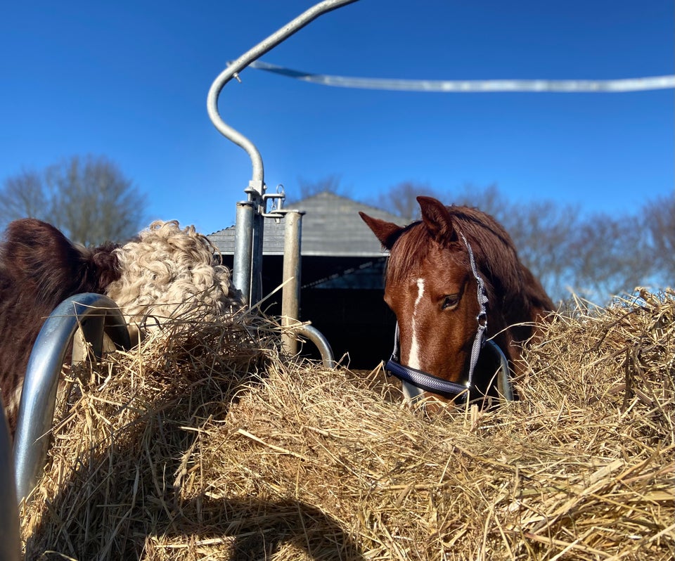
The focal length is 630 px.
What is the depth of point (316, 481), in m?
1.22
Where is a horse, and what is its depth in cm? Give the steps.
Location: (456, 304)
Edge pixels: (437, 200), (473, 401)
Apparent size = sqrt((473 - 437)^2 + (401 - 200)^2) = 204 px
Actual size: about 66.2 cm
Distance = focal length * actual size / apparent size = 630 * 66.2 / 204 = 204.4 cm
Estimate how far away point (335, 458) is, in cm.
121.6
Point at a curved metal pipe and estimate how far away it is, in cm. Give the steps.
Location: (50, 371)
Edge pixels: (17, 498), (94, 294)
Apparent size = sqrt((94 - 17)^2 + (498 - 294)^2) = 218 px
Actual size: about 41.7 cm
Distance = focal length * actual size / apparent size = 630 * 41.7 / 218 = 120.5 cm
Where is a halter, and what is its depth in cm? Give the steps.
Location: (476, 349)
Edge pixels: (422, 389), (484, 282)
Apparent size = sqrt((484 - 422)^2 + (389 - 282)^2) = 124 px
Actual size: about 37.2 cm
Distance = focal length * actual size / apparent size = 630 * 37.2 / 124 = 189.0 cm
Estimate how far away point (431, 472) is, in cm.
118.2
